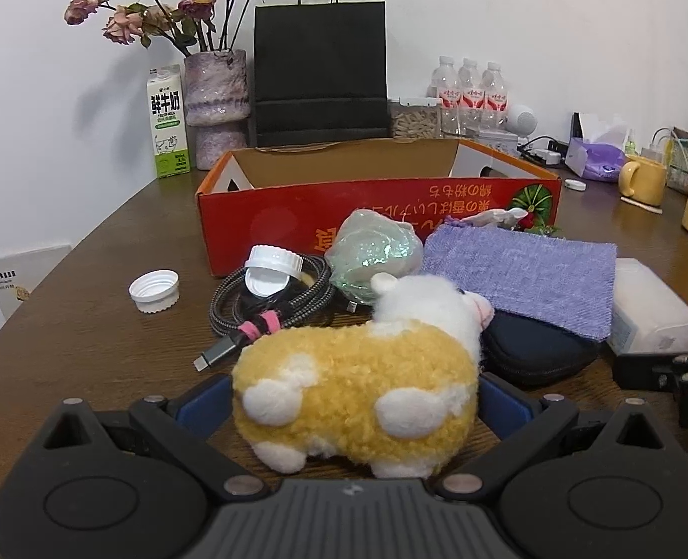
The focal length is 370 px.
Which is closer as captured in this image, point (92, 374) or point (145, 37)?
point (92, 374)

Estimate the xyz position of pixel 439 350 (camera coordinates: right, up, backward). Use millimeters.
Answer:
(33, -24, -124)

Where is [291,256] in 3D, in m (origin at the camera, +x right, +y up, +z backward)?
(-0.035, 0.015, -0.250)

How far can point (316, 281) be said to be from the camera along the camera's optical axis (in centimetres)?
24.6

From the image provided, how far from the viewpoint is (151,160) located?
2.515 ft

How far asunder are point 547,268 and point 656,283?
9.4 centimetres

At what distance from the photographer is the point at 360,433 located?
0.389 ft

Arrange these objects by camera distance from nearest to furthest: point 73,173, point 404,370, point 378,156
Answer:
1. point 404,370
2. point 378,156
3. point 73,173

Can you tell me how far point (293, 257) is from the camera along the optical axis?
0.823 feet

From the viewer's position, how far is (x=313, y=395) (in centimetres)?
12.4

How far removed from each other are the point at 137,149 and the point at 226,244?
0.677m

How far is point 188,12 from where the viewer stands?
473mm

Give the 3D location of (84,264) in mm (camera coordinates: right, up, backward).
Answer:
(-287, 17, -341)

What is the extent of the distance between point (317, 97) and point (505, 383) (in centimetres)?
66.9

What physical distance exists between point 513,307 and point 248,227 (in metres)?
0.192

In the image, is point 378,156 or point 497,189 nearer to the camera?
point 497,189

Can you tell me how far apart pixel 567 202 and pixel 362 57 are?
0.454 m

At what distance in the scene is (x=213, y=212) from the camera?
0.864 feet

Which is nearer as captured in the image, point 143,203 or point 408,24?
point 143,203

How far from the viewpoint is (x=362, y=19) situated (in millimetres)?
589

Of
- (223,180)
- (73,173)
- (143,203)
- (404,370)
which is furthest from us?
(73,173)

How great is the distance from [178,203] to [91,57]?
556 mm

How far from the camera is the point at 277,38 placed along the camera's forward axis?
0.598 m
